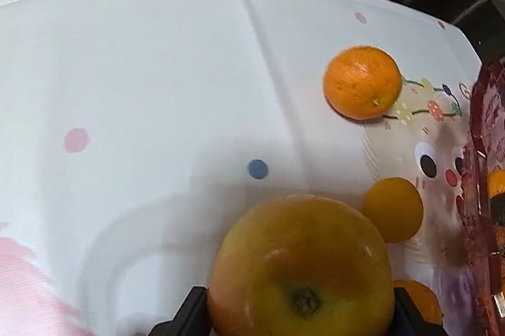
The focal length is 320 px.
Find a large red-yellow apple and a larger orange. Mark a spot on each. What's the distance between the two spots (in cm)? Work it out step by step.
Large red-yellow apple: pixel (300, 301), depth ≈ 9.4 cm
Larger orange: pixel (363, 81), depth ≈ 15.8 cm
Offset across the image ≈ 10.3 cm
Depth offset = 15.8 − 9.4 = 6.4 cm
Total distance = √(offset across the image² + depth offset²) = √(10.3² + 6.4²) = 12.1 cm
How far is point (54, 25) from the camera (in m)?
0.121
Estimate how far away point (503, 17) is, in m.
0.381
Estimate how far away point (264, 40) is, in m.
0.180
